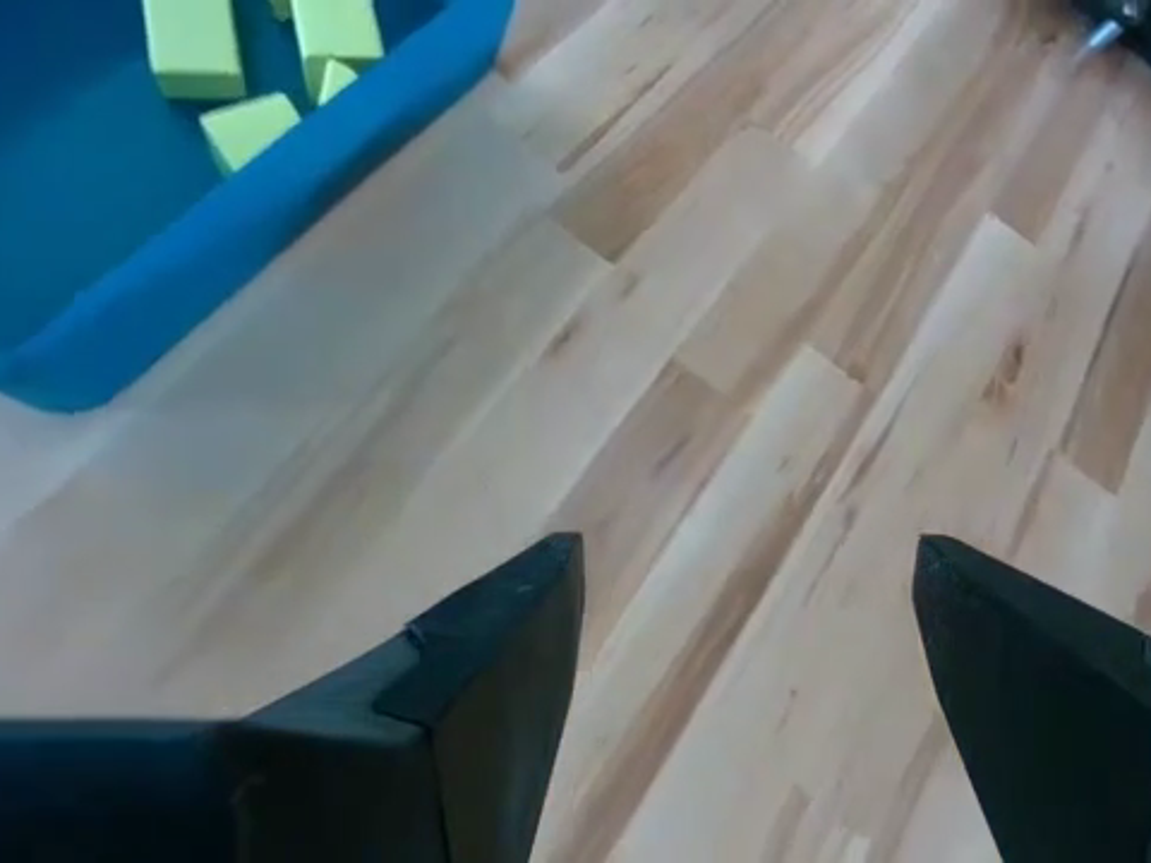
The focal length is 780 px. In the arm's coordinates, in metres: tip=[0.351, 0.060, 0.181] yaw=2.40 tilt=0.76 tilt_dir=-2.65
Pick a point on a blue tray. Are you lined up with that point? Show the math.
Blue tray: pixel (94, 240)
Spot straight below the gripper: (564, 671)
Error right in the image ≈ -0.180 m
Error up in the image ≈ 0.145 m
Image right, in the arm's axes = (cos(yaw), sin(yaw)) = (cos(2.40), sin(2.40)) = (-0.737, 0.675)
Image up, in the arm's axes = (-sin(yaw), cos(yaw)) = (-0.675, -0.737)
Move = error right × image right + error up × image up = -0.180 × (-0.737, 0.675) + 0.145 × (-0.675, -0.737) = (0.035, -0.228) m
Target = tip + move = (0.351, 0.060) + (0.035, -0.228) = (0.386, -0.168) m
Length of the move = √(0.035² + (-0.228)²) = 0.231 m
Lined up (within 0.02 m)? 0.231 ≥ 0.02, so no
